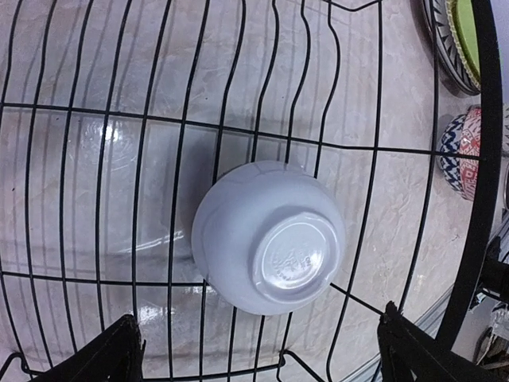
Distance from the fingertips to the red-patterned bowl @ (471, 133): 31 cm.
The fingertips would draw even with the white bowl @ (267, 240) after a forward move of 6 cm.
